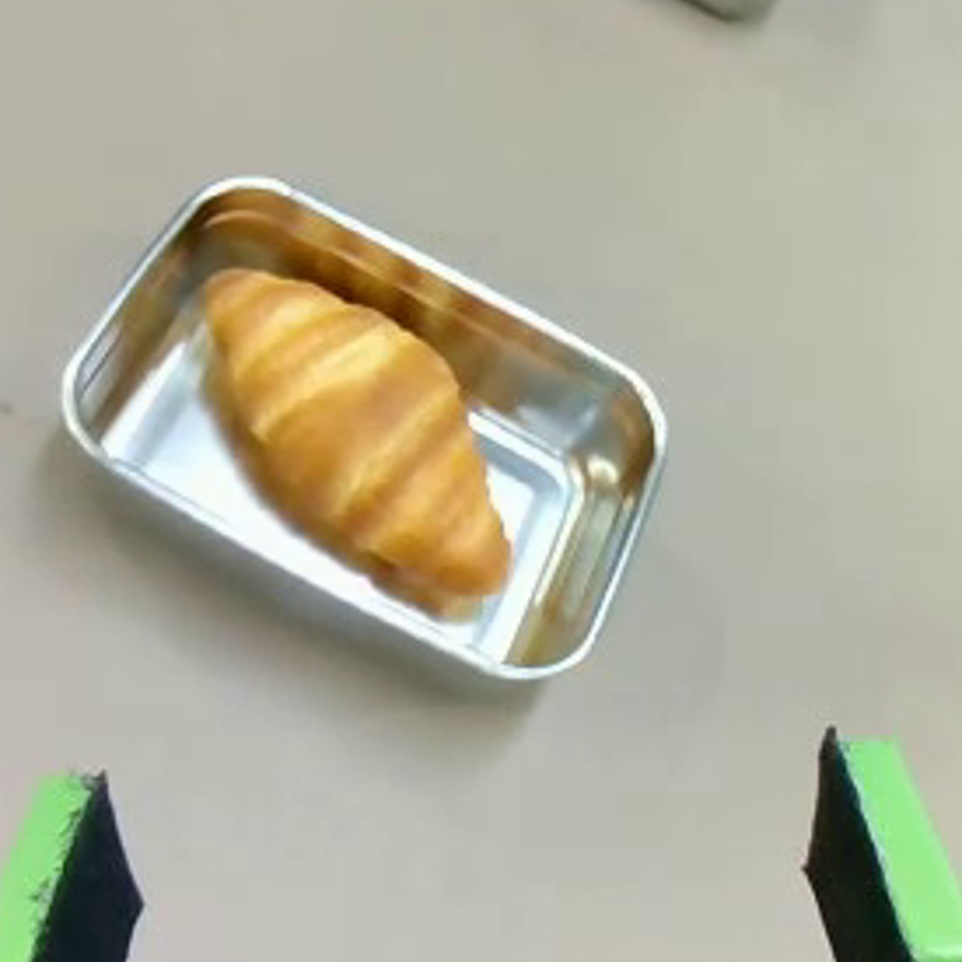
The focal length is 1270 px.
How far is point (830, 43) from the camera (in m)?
0.67
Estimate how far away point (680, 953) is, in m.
0.40
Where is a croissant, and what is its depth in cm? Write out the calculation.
Pixel: (348, 407)
Edges: (308, 286), (403, 586)
Apparent size = sqrt((403 - 308)^2 + (586 - 286)^2) = 315 px
Actual size ≈ 10.8 cm
Distance from the camera = focal length * actual size / apparent size = 1270 * 10.8 / 315 = 43.5 cm
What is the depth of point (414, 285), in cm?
44.1
